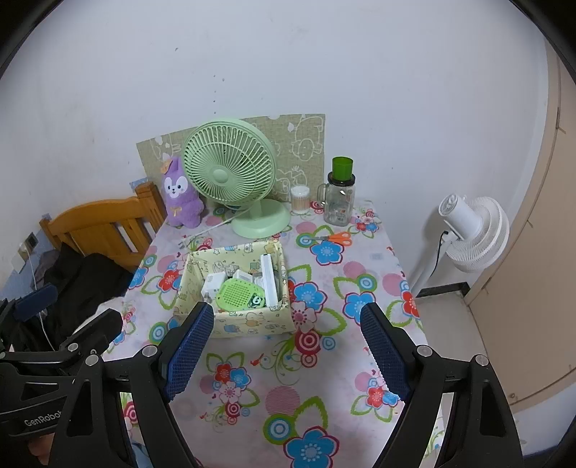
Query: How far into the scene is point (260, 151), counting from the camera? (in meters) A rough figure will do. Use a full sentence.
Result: Point (260, 151) has a depth from the camera of 0.40 meters.
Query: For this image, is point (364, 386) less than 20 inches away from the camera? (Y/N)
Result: Y.
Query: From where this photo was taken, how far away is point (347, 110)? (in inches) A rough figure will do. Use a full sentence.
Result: Point (347, 110) has a depth from the camera of 20 inches.
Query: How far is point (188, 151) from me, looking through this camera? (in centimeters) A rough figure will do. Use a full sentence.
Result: Point (188, 151) lies at roughly 41 centimeters from the camera.
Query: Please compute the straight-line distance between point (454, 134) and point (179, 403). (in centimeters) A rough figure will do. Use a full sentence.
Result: Going straight from point (454, 134) to point (179, 403) covers 104 centimeters.
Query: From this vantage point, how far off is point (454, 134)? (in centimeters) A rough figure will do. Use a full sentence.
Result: The range from the camera to point (454, 134) is 52 centimeters.
